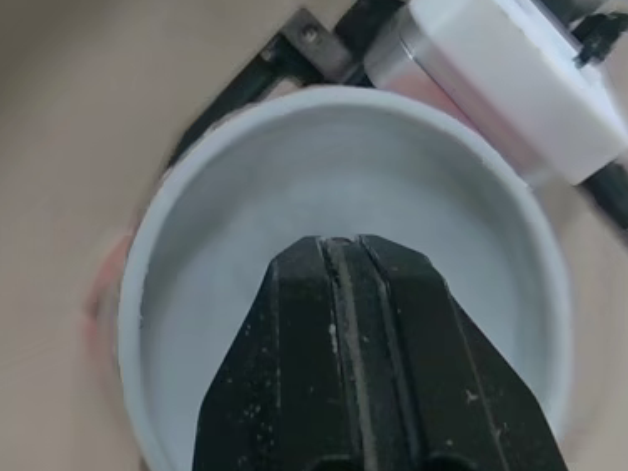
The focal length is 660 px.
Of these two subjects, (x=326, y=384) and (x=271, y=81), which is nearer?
(x=326, y=384)

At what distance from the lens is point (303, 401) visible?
0.201 ft

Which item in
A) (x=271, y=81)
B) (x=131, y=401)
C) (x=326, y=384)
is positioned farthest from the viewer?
(x=271, y=81)

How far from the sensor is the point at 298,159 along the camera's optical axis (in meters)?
0.105

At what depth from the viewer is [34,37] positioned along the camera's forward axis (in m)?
0.192

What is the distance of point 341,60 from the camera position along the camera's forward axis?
0.489 ft

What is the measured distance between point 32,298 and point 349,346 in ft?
0.500

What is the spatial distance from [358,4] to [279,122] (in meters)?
0.070

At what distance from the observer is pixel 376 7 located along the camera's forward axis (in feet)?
0.491

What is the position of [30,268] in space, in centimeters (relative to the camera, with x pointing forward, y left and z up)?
(19.2, 8.4, -1.0)

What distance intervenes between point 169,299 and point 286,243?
0.84 inches

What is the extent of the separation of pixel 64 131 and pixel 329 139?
0.121 m

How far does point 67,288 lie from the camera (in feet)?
0.643

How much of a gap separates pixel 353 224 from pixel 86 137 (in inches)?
4.78

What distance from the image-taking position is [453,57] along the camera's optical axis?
0.107m

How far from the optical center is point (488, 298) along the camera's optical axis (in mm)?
107

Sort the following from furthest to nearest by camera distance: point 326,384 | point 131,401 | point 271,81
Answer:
point 271,81, point 131,401, point 326,384

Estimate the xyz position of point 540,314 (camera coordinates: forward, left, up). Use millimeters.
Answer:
(104, -35, -12)

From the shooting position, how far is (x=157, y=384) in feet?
0.302

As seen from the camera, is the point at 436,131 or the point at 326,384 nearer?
the point at 326,384

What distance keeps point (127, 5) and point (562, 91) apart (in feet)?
0.479

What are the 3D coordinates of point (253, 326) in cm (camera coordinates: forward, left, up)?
(7.1, 0.7, -1.0)

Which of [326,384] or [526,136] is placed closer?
[326,384]
